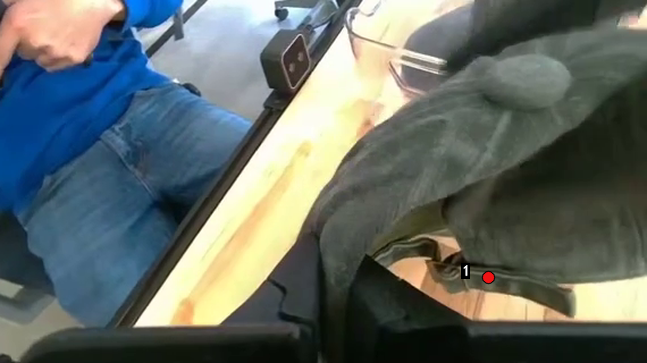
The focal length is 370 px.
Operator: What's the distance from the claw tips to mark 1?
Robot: 56 millimetres
